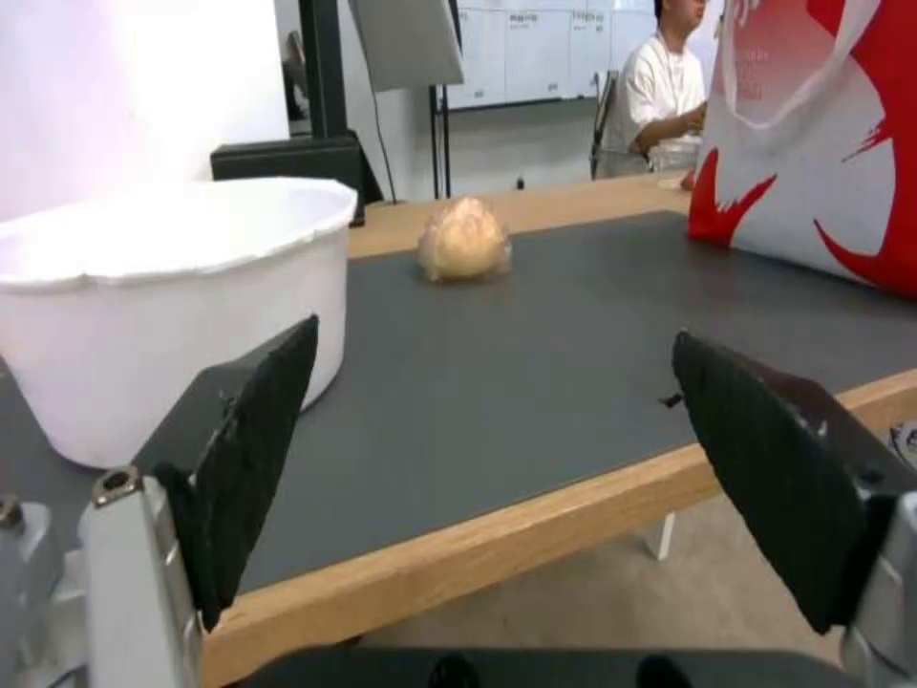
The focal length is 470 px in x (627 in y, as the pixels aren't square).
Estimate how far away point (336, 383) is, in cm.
34.8
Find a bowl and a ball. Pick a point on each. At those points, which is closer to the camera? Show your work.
Bowl: at (172, 296), depth ~ 23.0 cm
Ball: at (464, 238), depth ~ 46.8 cm
Comparison: 23.0 < 46.8
Closer to the camera: bowl
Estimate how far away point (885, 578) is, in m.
0.070
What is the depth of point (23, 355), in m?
0.248
